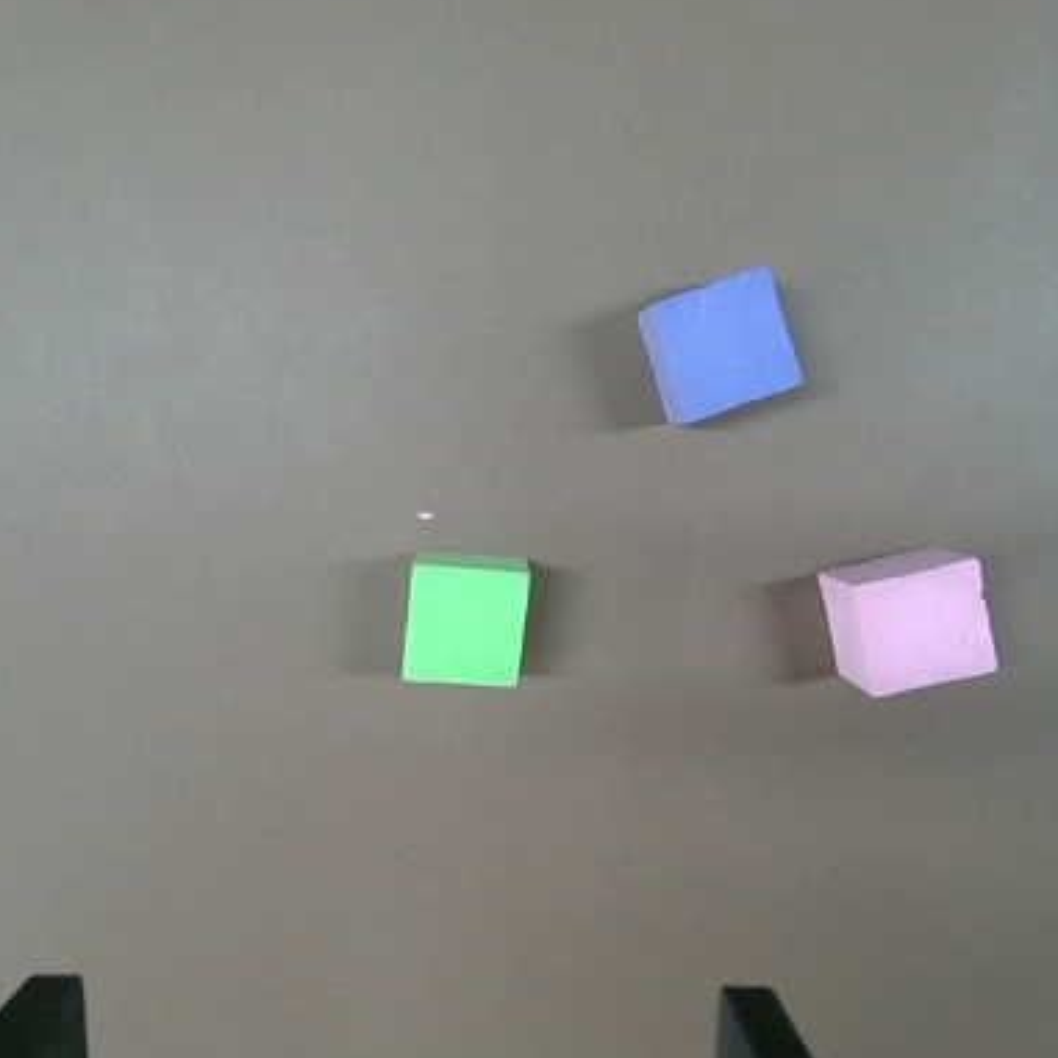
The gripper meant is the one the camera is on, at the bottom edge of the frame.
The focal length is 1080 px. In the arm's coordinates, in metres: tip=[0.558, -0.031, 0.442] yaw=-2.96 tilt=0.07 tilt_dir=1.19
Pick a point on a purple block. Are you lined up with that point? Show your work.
Purple block: at (717, 337)
Going straight down, the gripper lands at: (479, 641)
Gap right in the image ≈ 0.118 m
Gap up in the image ≈ 0.148 m
Image right, in the arm's axes = (cos(yaw), sin(yaw)) = (cos(-2.96), sin(-2.96)) = (-0.984, -0.181)
Image up, in the arm's axes = (-sin(yaw), cos(yaw)) = (0.181, -0.984)
Move = gap right × image right + gap up × image up = 0.118 × (-0.984, -0.181) + 0.148 × (0.181, -0.984) = (-0.089, -0.167) m
Target = tip + move = (0.558, -0.031) + (-0.089, -0.167) = (0.469, -0.198) m
Length of the move = √((-0.089)² + (-0.167)²) = 0.189 m
Lined up (within 0.02 m)? 0.189 ≥ 0.02, so no
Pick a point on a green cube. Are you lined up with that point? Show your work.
Green cube: at (470, 601)
Going straight down, the gripper lands at: (479, 641)
Gap right in the image ≈ -0.004 m
Gap up in the image ≈ 0.021 m
Image right, in the arm's axes = (cos(yaw), sin(yaw)) = (cos(-2.96), sin(-2.96)) = (-0.984, -0.181)
Image up, in the arm's axes = (-sin(yaw), cos(yaw)) = (0.181, -0.984)
Move = gap right × image right + gap up × image up = -0.004 × (-0.984, -0.181) + 0.021 × (0.181, -0.984) = (0.008, -0.020) m
Target = tip + move = (0.558, -0.031) + (0.008, -0.020) = (0.566, -0.051) m
Length of the move = √(0.008² + (-0.020)²) = 0.022 m
Lined up (within 0.02 m)? 0.022 ≥ 0.02, so no
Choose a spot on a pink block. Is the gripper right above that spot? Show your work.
Pink block: at (909, 615)
Going straight down, the gripper lands at: (479, 641)
Gap right in the image ≈ 0.215 m
Gap up in the image ≈ 0.011 m
Image right, in the arm's axes = (cos(yaw), sin(yaw)) = (cos(-2.96), sin(-2.96)) = (-0.984, -0.181)
Image up, in the arm's axes = (-sin(yaw), cos(yaw)) = (0.181, -0.984)
Move = gap right × image right + gap up × image up = 0.215 × (-0.984, -0.181) + 0.011 × (0.181, -0.984) = (-0.210, -0.050) m
Target = tip + move = (0.558, -0.031) + (-0.210, -0.050) = (0.348, -0.081) m
Length of the move = √((-0.210)² + (-0.050)²) = 0.216 m
Lined up (within 0.02 m)? 0.216 ≥ 0.02, so no
